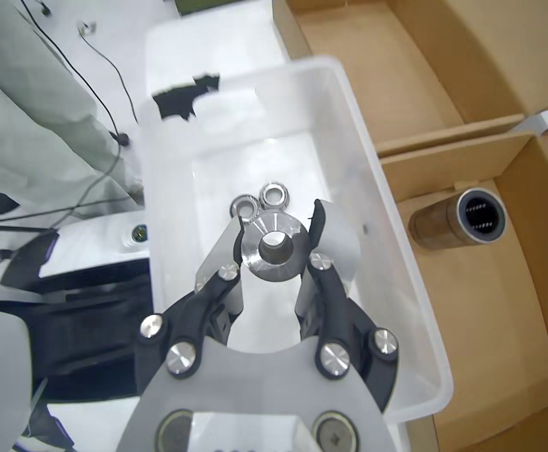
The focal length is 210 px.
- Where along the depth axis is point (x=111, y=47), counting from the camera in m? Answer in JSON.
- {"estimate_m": 1.150}
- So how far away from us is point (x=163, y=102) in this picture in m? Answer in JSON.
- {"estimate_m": 0.190}
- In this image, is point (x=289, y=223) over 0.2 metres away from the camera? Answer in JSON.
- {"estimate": false}
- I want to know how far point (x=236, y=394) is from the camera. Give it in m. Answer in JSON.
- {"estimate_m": 0.051}
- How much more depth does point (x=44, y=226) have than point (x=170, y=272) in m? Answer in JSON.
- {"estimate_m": 0.329}
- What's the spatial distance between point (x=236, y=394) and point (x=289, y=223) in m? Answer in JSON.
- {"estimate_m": 0.079}
